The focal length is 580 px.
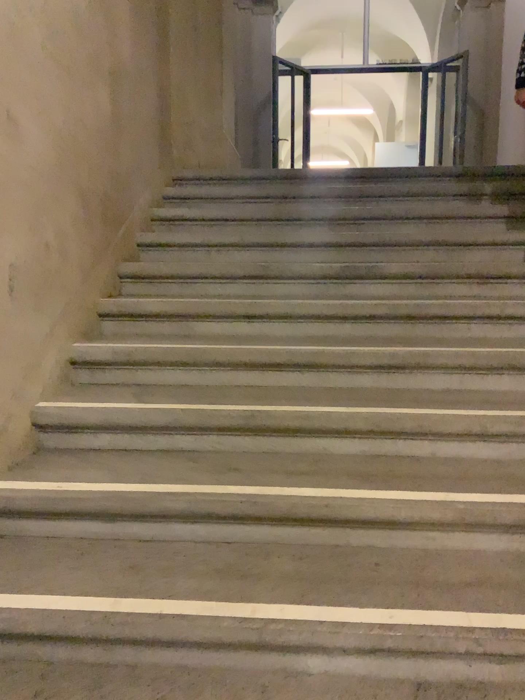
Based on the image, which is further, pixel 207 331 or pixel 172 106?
pixel 172 106

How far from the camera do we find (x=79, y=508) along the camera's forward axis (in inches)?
65.8

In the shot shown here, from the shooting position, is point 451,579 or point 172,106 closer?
point 451,579

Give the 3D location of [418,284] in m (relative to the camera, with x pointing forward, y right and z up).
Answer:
(2.65, 0.72, 0.26)

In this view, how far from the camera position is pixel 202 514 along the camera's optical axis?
64.6 inches

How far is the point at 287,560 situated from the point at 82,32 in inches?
84.7

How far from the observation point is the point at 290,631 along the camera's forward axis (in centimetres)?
131

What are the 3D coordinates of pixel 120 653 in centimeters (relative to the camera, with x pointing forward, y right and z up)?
(136, -33, -73)

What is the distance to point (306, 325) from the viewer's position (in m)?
2.44

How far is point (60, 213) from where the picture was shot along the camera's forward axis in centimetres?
216

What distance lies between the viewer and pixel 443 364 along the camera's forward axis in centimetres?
219

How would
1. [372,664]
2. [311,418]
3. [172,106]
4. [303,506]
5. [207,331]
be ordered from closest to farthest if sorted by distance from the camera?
[372,664]
[303,506]
[311,418]
[207,331]
[172,106]

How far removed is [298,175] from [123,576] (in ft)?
9.91

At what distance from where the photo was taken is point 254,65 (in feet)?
16.1

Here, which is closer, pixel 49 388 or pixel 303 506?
pixel 303 506

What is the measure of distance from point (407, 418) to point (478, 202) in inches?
76.1

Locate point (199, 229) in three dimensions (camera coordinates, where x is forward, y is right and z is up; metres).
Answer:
(3.16, -0.34, 0.61)

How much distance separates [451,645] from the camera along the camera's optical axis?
4.25ft

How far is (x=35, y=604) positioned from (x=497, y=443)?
4.55ft

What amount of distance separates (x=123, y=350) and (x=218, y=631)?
1263 millimetres

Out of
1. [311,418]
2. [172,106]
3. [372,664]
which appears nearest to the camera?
[372,664]

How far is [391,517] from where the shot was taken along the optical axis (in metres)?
1.60

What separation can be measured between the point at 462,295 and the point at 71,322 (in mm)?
1659
